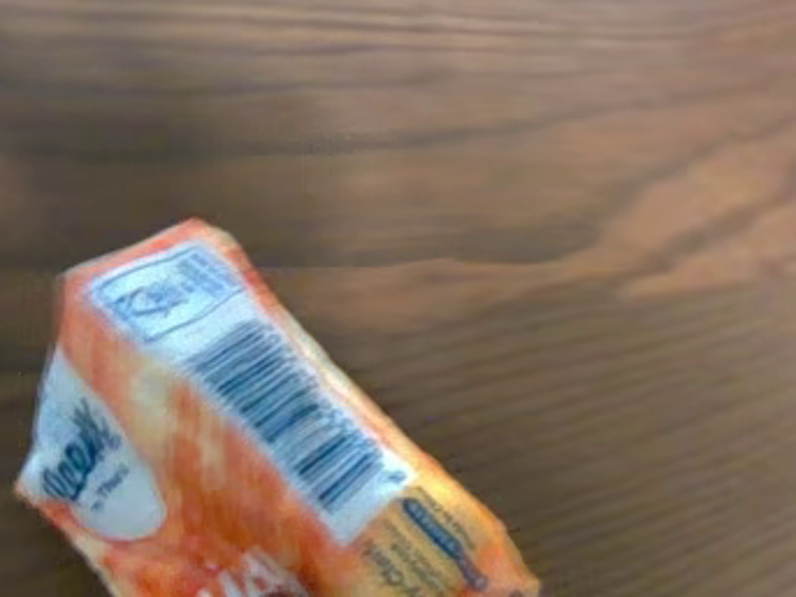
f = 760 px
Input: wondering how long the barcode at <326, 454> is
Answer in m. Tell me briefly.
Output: The length of the barcode at <326, 454> is about 0.025 meters.
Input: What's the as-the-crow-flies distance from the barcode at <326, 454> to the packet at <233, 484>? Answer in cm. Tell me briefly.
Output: A string stretched from the barcode at <326, 454> to the packet at <233, 484> would measure 1.2 centimeters.
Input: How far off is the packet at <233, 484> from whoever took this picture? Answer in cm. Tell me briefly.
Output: From where the picture was taken, the packet at <233, 484> is about 8.9 centimeters away.
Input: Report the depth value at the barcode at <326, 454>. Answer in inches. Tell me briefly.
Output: From the viewpoint of this photo, the barcode at <326, 454> is 3.4 inches away.
